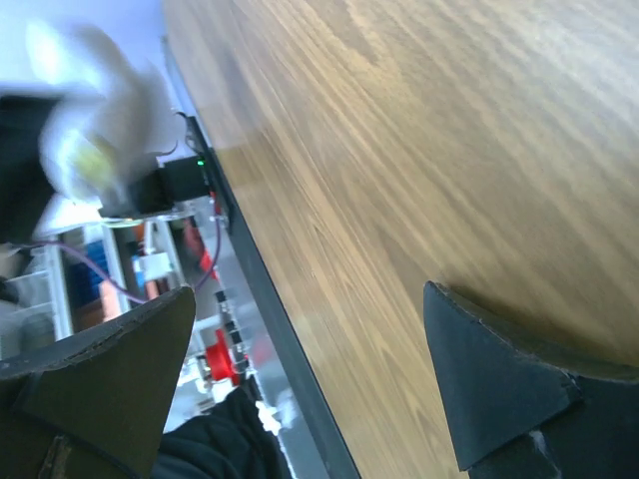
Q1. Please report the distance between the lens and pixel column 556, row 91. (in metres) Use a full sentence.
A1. The camera sees pixel column 556, row 91 at a depth of 0.089 m.

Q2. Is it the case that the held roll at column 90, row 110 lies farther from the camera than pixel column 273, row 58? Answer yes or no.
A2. Yes.

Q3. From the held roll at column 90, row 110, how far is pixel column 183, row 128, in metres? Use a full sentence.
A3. Taking depth into account, the held roll at column 90, row 110 and pixel column 183, row 128 are 0.360 m apart.

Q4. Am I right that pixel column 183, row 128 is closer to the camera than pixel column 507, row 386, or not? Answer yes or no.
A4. No.

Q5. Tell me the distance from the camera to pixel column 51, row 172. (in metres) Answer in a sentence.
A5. The distance between the camera and pixel column 51, row 172 comes out to 0.281 m.

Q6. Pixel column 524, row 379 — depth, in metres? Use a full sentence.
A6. Looking through the camera, pixel column 524, row 379 is about 0.076 m away.

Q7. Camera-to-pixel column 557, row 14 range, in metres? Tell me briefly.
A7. The depth of pixel column 557, row 14 is 0.083 m.

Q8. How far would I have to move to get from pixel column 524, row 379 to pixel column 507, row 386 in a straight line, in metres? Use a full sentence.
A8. Taking depth into account, pixel column 524, row 379 and pixel column 507, row 386 are 0.008 m apart.

